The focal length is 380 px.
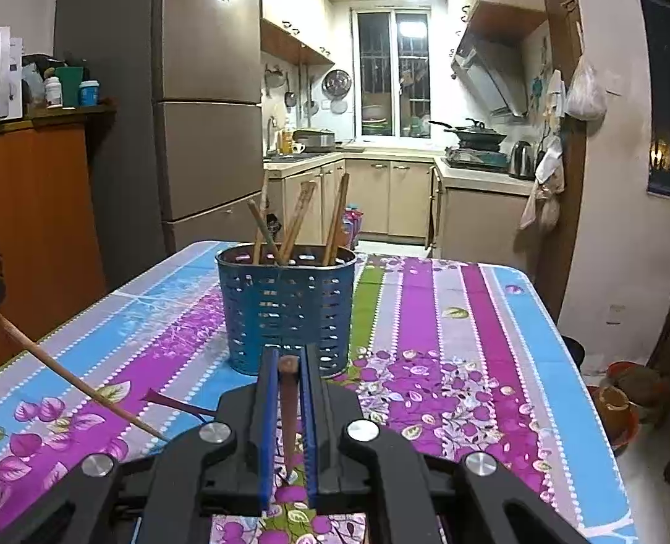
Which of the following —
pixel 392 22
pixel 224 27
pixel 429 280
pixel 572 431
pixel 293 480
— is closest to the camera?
pixel 293 480

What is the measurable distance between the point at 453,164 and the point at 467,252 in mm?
745

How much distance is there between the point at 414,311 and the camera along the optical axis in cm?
59.4

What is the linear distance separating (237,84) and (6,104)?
0.80 meters

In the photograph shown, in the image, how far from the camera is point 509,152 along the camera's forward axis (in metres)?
2.17

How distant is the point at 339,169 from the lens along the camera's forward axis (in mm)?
3039

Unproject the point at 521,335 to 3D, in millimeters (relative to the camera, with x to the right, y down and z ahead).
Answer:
(284, 96, 520)

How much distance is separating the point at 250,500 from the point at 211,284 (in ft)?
2.12

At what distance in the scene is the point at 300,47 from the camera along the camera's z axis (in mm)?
2559

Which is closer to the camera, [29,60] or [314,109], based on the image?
[29,60]

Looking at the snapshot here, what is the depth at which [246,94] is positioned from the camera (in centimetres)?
126.4

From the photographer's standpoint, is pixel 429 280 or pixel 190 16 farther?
pixel 190 16

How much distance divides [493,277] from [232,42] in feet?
3.66

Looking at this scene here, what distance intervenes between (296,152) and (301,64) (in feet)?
3.42

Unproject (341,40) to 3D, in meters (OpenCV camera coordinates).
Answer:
(0.123, -2.254, 3.222)

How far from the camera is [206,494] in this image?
2.50 inches

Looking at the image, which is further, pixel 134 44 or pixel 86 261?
pixel 86 261

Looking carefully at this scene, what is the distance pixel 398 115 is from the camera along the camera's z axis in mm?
3516

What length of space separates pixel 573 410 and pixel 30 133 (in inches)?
48.71

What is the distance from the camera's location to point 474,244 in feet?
5.79

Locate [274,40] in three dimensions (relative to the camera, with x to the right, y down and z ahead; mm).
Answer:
(-379, -1623, 2281)

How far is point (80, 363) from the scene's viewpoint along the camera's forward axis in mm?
420

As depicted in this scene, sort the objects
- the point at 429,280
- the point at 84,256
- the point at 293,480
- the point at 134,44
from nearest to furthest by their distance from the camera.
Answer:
the point at 293,480 < the point at 429,280 < the point at 134,44 < the point at 84,256
